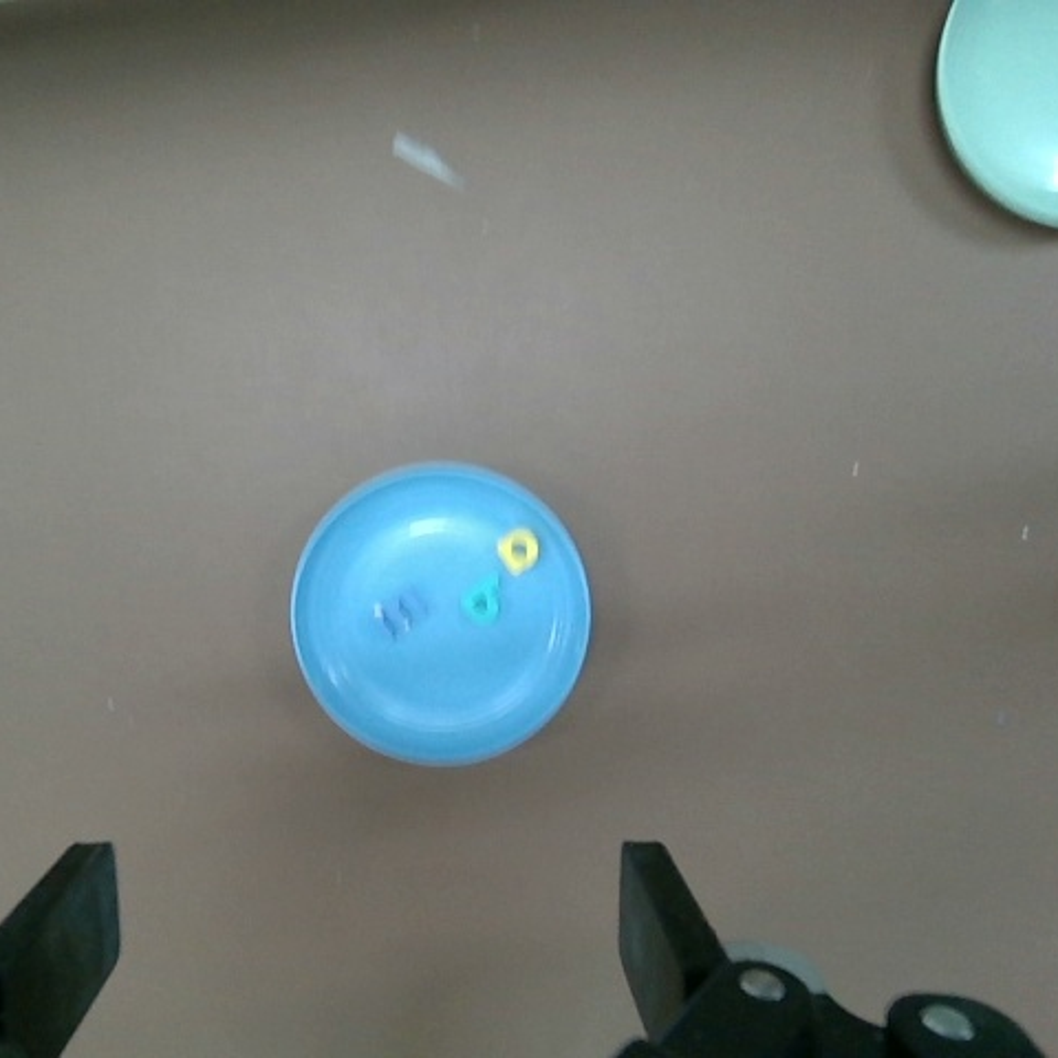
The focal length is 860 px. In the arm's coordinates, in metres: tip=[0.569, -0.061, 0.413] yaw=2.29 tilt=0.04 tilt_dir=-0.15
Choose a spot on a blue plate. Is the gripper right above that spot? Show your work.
Blue plate: at (422, 708)
Spot straight below the gripper: (431, 559)
Offset right in the picture ~ -0.008 m
Offset up in the picture ~ -0.102 m
Picture right, in the arm's axes = (cos(yaw), sin(yaw)) = (cos(2.29), sin(2.29)) = (-0.659, 0.752)
Picture up, in the arm's axes = (-sin(yaw), cos(yaw)) = (-0.752, -0.659)
Move = offset right * picture right + offset up * picture up = -0.008 * (-0.659, 0.752) + (-0.102) * (-0.752, -0.659) = (0.082, 0.061) m
Goal = tip + move = (0.569, -0.061) + (0.082, 0.061) = (0.651, 0.000) m
Distance to move = sqrt(0.082**2 + 0.061**2) = 0.102 m
Lined up (within 0.02 m)? 0.102 >= 0.02, so no
